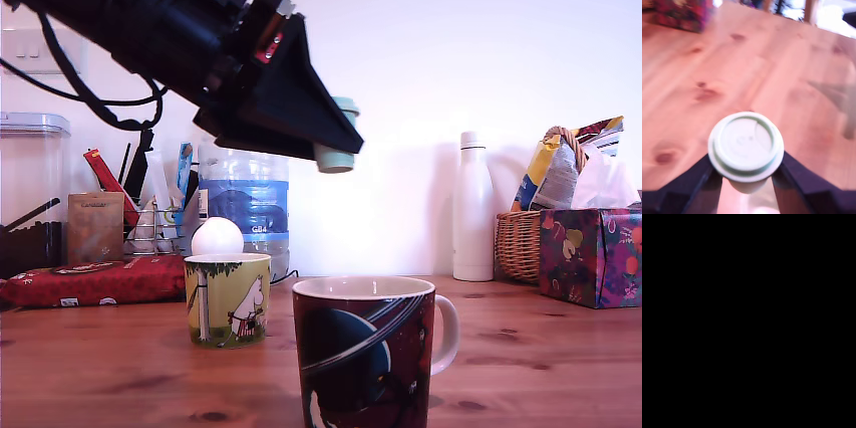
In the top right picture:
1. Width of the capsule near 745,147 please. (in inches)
About 1.3 inches across.
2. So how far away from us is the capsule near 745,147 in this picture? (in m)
0.090 meters or so.
